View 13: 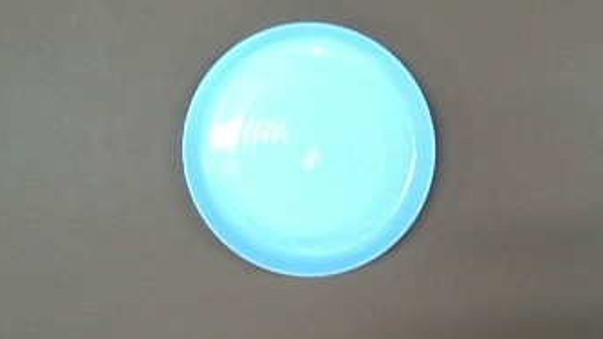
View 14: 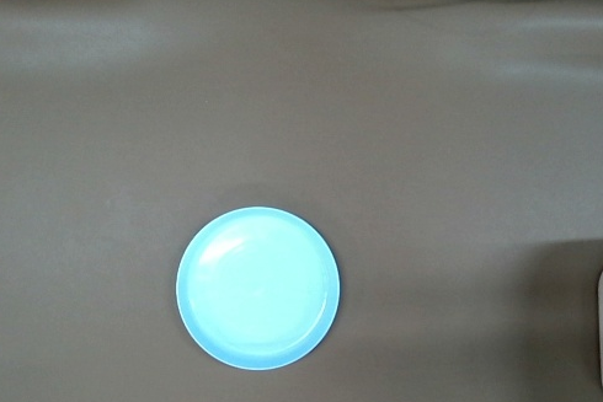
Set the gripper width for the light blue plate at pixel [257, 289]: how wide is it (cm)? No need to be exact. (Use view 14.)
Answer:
19 cm
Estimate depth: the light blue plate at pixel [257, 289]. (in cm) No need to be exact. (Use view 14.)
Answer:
56 cm
